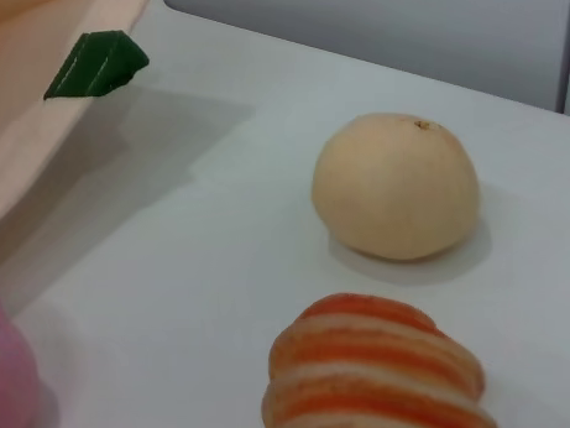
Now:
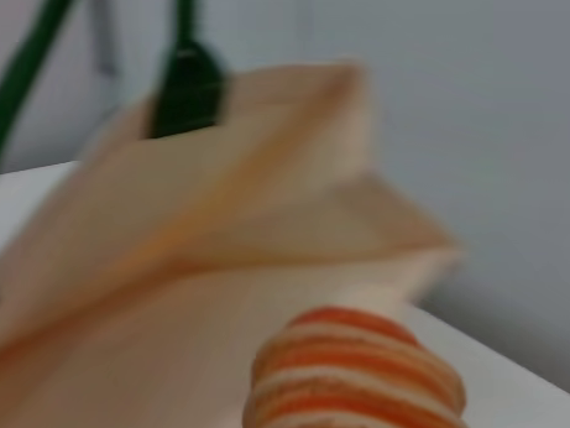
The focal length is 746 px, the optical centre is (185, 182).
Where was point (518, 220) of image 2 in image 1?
out of view
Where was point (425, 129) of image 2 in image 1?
out of view
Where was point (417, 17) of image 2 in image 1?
out of view
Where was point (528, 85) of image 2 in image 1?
out of view
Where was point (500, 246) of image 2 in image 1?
out of view
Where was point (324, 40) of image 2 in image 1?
out of view
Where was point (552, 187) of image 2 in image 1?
out of view
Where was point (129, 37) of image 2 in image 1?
out of view
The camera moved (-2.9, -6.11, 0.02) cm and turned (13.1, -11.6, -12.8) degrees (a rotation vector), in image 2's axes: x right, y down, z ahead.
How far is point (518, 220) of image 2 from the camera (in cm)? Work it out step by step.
Match in image 1: out of view, so can't triangulate
Depth by eye ≈ 50.6 cm
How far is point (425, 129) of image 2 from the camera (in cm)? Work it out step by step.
Match in image 1: out of view, so can't triangulate
Depth by eye ≈ 55.9 cm
